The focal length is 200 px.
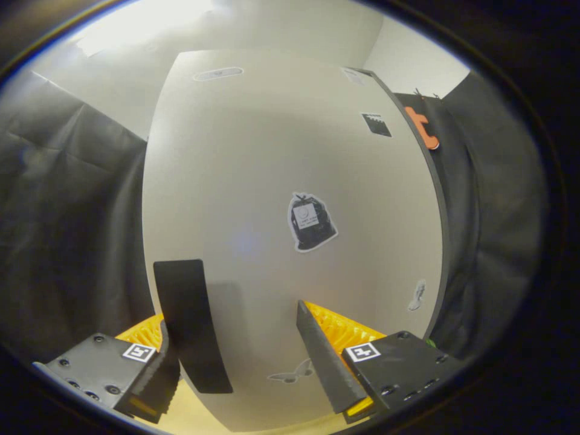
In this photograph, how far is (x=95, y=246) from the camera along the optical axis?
1.429 ft

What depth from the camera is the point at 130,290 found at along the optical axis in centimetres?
55.2

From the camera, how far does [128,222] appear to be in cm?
62.5

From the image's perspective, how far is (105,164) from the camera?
48.1 cm

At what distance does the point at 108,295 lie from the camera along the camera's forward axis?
0.436 metres

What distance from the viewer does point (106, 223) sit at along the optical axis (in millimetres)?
502

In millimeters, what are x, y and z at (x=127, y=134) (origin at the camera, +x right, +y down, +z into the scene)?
(-703, -453, 587)

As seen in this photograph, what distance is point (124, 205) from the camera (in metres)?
0.606

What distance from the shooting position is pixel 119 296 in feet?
1.596

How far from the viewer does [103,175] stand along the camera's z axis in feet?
1.574

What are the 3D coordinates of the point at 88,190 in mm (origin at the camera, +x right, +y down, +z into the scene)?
(-683, -125, 408)

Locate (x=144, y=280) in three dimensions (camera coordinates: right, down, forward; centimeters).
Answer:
(-61.9, 31.5, 64.3)
